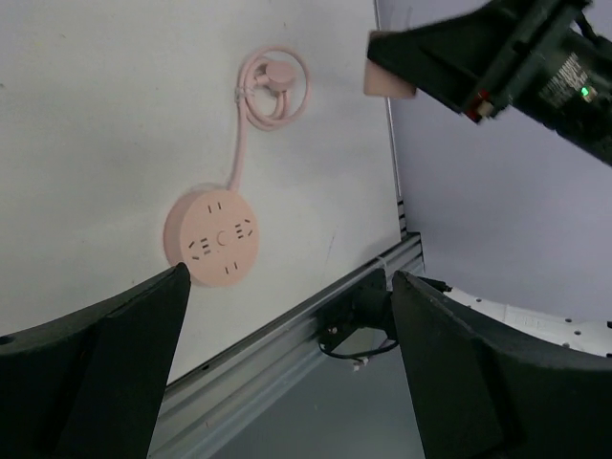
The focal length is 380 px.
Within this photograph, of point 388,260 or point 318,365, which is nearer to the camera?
point 318,365

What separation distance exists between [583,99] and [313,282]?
1.255 ft

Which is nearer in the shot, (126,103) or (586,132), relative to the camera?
(586,132)

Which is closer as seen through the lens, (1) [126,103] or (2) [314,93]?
(1) [126,103]

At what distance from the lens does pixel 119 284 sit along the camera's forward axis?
33.1 cm

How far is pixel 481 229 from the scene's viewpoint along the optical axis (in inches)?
29.08

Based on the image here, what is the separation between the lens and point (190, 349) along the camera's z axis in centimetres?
38.7

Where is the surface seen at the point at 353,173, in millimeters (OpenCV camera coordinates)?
(81, -97, 625)

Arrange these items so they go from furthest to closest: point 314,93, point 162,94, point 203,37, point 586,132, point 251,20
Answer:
point 314,93 → point 251,20 → point 203,37 → point 162,94 → point 586,132

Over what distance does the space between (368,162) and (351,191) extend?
0.08 m

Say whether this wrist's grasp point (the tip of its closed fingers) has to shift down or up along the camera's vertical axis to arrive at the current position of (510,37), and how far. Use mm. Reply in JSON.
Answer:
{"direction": "up", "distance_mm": 139}

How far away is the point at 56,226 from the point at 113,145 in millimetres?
83

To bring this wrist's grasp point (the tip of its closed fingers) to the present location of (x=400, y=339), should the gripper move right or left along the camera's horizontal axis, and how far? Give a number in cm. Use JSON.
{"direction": "right", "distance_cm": 4.1}

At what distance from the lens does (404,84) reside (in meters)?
0.27

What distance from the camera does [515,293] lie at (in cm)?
72.9

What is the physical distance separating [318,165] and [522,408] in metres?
0.51

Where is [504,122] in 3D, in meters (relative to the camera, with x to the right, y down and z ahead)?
(0.358, -0.195, 0.665)

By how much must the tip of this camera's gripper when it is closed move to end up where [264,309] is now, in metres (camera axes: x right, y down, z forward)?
(-0.044, 0.079, 0.320)

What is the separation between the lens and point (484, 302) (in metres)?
0.48

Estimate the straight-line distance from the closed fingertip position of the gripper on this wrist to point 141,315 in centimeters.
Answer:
6.0

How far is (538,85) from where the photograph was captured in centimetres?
24.5

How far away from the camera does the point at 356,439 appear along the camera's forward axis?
629mm

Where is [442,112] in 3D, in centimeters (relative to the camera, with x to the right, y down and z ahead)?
(26.9, -23.4, 72.7)

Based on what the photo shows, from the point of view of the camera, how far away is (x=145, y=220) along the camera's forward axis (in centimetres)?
35.0

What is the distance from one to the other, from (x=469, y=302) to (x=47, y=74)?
0.50 metres

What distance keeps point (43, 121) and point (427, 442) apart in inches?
13.00

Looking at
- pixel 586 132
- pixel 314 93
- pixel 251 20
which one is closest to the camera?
pixel 586 132
